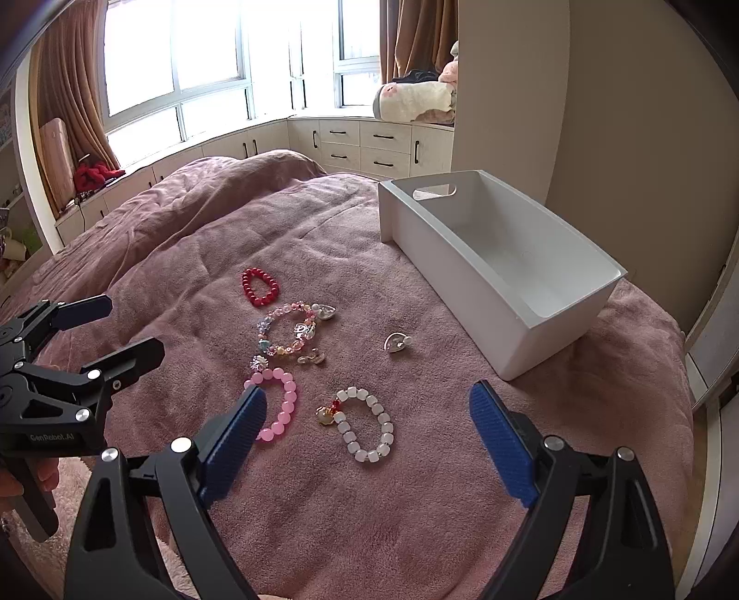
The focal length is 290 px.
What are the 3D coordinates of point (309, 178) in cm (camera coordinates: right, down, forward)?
(-15.9, -34.4, 68.9)

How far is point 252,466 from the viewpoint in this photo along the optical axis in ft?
0.69

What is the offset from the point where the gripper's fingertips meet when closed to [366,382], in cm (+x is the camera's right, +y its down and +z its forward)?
(-0.4, 3.5, 13.7)

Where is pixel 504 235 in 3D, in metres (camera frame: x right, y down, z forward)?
(0.206, -0.111, 0.390)

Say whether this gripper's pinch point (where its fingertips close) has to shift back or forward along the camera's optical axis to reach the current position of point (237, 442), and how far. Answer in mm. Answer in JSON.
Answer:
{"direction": "back", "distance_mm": 50}

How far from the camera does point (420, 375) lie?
26.6 cm

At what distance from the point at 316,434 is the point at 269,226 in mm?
381

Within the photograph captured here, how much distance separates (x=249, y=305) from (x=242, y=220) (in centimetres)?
22.3

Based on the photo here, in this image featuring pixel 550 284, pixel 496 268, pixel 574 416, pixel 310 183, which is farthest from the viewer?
pixel 310 183

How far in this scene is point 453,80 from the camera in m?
0.99

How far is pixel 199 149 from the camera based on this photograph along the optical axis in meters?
1.35

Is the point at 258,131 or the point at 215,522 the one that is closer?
the point at 215,522

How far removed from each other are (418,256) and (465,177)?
0.569 feet

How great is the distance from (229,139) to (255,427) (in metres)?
2.02

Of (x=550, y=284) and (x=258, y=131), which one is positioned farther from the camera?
(x=258, y=131)

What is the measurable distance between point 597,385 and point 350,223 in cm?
44.2

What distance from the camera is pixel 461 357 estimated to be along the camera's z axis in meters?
0.27

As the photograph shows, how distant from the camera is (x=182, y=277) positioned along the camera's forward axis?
387 mm

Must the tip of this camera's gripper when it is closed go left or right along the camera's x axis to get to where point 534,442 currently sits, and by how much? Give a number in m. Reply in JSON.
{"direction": "right", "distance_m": 0.051}

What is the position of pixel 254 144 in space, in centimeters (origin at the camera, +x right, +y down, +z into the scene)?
(-80.6, -115.0, 163.9)

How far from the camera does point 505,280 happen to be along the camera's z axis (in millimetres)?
362

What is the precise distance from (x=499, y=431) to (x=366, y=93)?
256.2 cm

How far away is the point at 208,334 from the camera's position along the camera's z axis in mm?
319

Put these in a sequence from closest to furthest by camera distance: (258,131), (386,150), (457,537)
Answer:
(457,537)
(386,150)
(258,131)

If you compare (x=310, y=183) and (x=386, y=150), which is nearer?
(x=310, y=183)

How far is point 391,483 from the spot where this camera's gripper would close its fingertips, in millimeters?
122

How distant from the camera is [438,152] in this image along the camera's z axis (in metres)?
1.25
